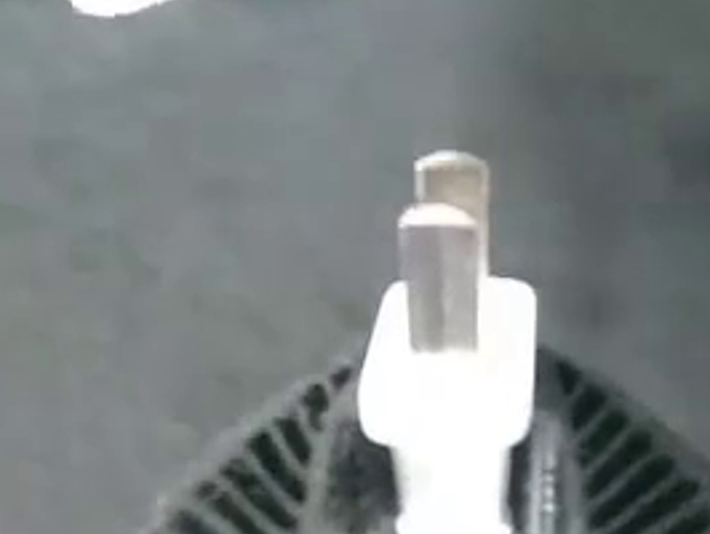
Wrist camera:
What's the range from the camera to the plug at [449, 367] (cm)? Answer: 11.7
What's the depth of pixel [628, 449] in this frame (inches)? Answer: 4.3
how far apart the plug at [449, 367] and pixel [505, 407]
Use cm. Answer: 0.7
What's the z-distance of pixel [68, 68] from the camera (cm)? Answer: 16.1
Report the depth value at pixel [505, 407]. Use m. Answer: 0.115
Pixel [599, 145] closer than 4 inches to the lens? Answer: no
